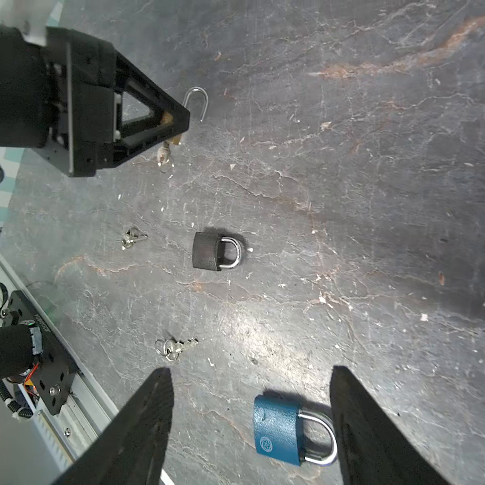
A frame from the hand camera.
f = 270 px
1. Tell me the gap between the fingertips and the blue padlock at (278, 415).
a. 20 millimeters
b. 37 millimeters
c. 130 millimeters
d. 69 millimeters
c. 130 millimeters
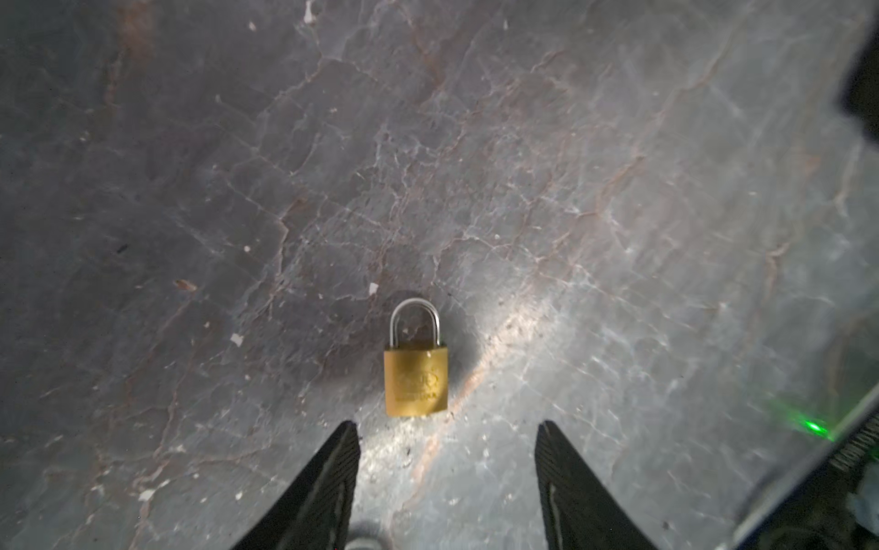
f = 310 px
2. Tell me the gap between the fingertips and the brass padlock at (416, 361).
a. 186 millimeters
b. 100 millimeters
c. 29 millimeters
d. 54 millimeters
c. 29 millimeters
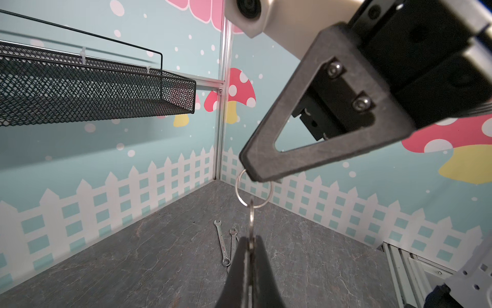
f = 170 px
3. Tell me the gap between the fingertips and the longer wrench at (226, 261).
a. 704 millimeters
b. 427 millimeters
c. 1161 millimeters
b. 427 millimeters
